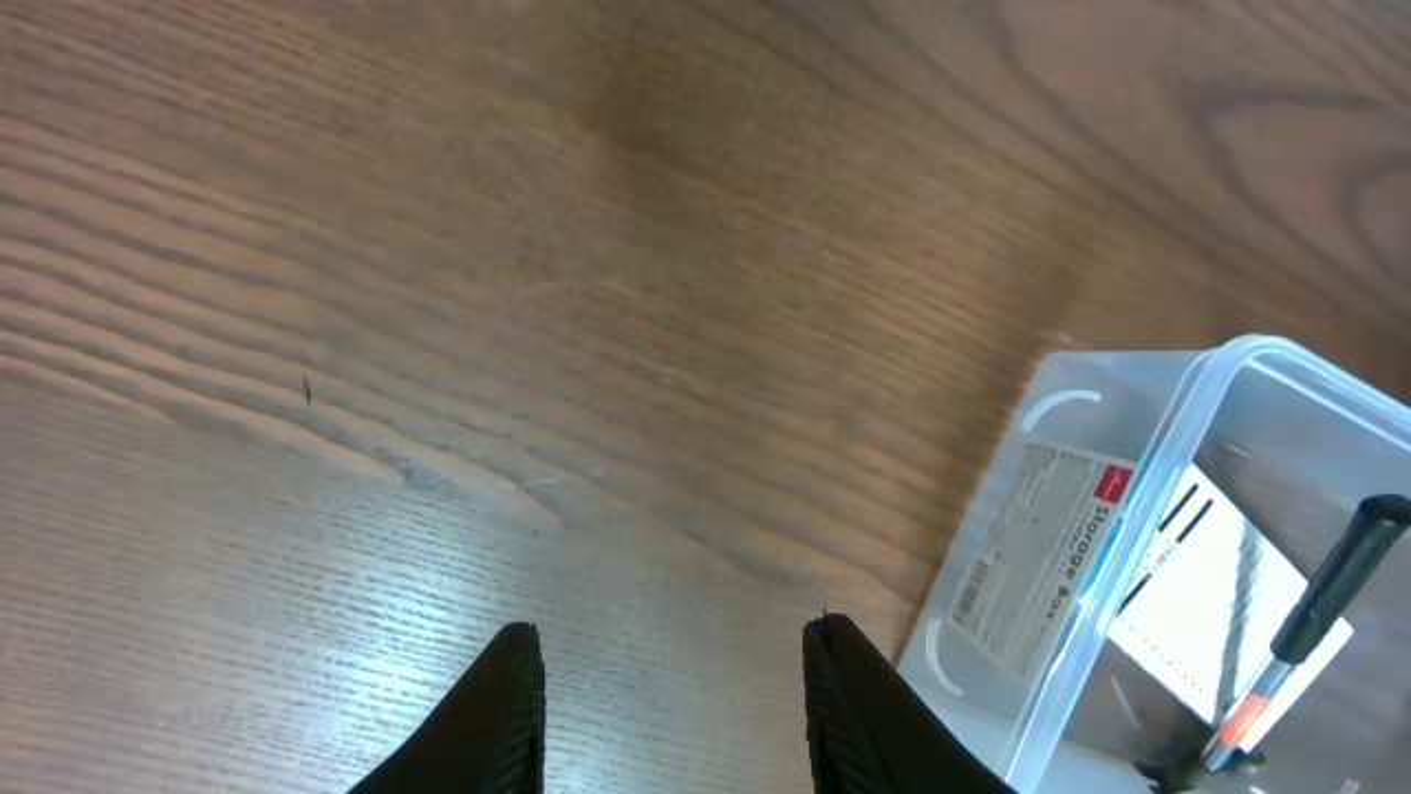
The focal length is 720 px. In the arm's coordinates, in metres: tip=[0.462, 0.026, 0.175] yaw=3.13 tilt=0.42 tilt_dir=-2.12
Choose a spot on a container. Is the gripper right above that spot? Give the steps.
Container: pixel (1147, 508)
Going straight down, the gripper lands at: (598, 441)
Error right in the image ≈ 0.150 m
Error up in the image ≈ -0.007 m
Image right, in the arm's axes = (cos(yaw), sin(yaw)) = (cos(3.13), sin(3.13)) = (-1.000, 0.012)
Image up, in the arm's axes = (-sin(yaw), cos(yaw)) = (-0.012, -1.000)
Move = error right · image right + error up · image up = 0.150 · (-1.000, 0.012) + (-0.007) · (-0.012, -1.000) = (-0.150, 0.009) m
Goal = tip + move = (0.462, 0.026) + (-0.150, 0.009) = (0.312, 0.035) m
Length of the move = √((-0.150)² + 0.009²) = 0.150 m
Lined up (within 0.02 m)? 0.150 ≥ 0.02, so no
